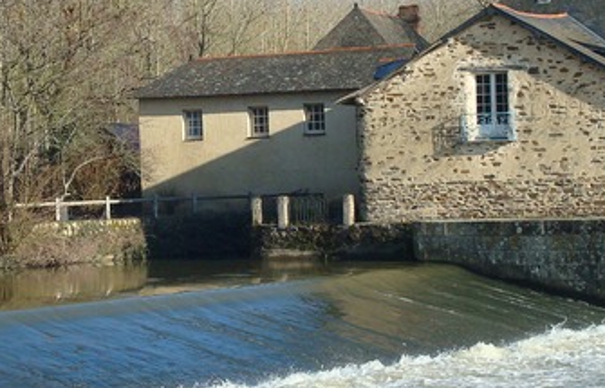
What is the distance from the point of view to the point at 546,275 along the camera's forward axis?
23.9 metres

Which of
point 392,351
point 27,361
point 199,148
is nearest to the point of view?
point 27,361

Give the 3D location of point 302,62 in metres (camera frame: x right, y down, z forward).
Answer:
(0.00, -3.42, 34.32)

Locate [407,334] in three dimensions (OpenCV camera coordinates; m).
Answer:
(1.41, 1.90, 18.06)

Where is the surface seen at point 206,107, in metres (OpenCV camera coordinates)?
(-2.43, -2.20, 33.52)

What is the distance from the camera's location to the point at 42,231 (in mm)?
28339

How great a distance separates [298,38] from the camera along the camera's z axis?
5924 cm

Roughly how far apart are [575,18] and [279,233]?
9.54 meters

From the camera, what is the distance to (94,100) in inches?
1397

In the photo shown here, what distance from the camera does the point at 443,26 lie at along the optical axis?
62.9 m

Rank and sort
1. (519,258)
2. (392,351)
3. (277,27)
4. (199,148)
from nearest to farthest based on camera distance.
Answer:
(392,351)
(519,258)
(199,148)
(277,27)

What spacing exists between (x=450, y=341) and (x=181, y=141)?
54.9 ft

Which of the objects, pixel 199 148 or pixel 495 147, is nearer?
pixel 495 147

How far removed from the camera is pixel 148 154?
33807mm

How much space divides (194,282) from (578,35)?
11.1 meters

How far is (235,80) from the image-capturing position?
3386cm

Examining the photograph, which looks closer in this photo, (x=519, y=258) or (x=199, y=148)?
(x=519, y=258)

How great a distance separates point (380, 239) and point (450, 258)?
75.7 inches

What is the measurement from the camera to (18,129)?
3272 cm

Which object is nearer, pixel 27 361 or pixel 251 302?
pixel 27 361

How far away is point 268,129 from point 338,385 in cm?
1894

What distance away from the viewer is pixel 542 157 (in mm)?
25665

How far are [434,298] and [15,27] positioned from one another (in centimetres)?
1732
